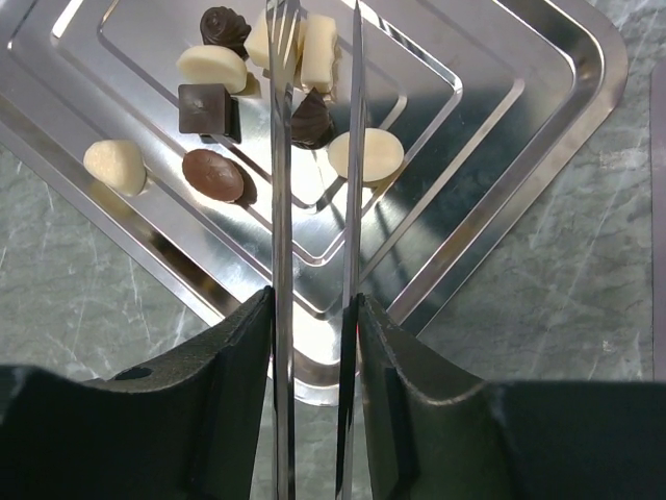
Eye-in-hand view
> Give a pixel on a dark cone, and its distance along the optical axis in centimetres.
(x=310, y=120), 21 cm
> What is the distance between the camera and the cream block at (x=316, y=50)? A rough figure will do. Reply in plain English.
Somewhere near 21 cm.
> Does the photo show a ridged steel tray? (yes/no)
Yes.
